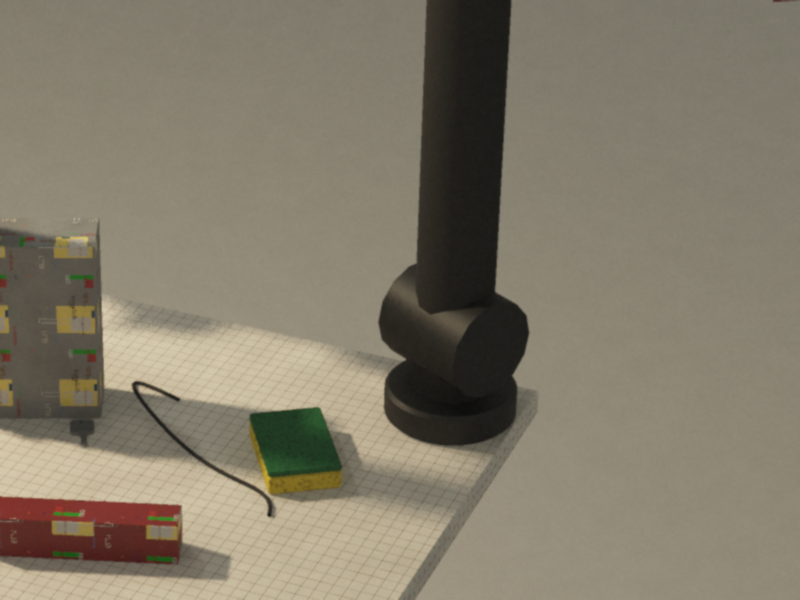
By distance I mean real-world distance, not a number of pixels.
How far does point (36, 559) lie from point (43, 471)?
0.152 meters

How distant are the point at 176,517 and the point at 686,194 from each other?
2.832m

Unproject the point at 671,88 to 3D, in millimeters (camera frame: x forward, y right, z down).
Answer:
(5611, 579, -451)

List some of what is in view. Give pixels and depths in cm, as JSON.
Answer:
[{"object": "key", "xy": [82, 430], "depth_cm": 269.1}]

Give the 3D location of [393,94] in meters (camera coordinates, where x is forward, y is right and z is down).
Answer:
(5.546, -0.014, -0.433)

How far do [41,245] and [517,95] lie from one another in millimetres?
3026

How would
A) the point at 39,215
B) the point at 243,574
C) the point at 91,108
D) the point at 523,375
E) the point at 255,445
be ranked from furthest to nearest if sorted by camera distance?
the point at 91,108 > the point at 39,215 > the point at 523,375 > the point at 255,445 > the point at 243,574

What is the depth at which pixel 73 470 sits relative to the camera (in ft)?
8.638

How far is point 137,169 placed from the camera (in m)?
5.210

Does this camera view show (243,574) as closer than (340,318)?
Yes

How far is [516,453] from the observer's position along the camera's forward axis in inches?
171.11

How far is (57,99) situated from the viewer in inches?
215.74

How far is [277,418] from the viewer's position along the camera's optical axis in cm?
267.8

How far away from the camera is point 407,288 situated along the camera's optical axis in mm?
2683

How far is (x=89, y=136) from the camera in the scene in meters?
5.332

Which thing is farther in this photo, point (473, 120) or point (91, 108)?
point (91, 108)

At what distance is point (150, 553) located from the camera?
8.172ft

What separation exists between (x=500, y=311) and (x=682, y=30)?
10.936ft
